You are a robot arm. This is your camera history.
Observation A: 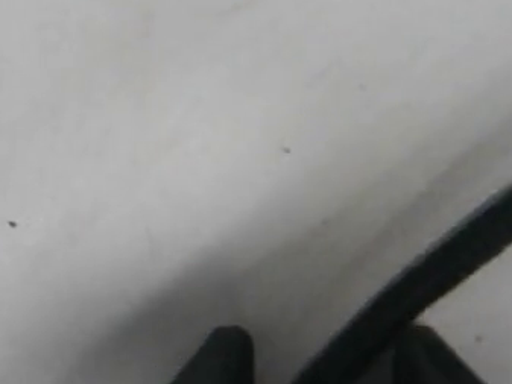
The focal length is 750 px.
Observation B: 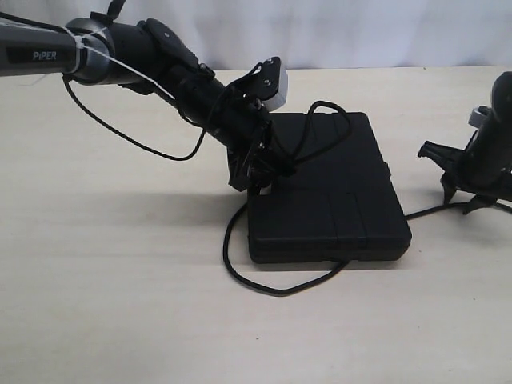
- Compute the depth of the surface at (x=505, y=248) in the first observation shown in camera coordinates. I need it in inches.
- About 4.6 in.
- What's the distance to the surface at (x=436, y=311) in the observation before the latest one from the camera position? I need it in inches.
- About 4.7 in.
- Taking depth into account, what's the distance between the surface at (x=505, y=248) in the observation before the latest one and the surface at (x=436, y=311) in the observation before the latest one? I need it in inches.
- About 0.6 in.
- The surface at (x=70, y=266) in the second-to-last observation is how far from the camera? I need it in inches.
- About 4.8 in.
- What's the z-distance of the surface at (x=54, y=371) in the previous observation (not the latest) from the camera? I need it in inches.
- About 4.9 in.
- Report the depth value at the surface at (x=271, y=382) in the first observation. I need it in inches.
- About 4.9 in.
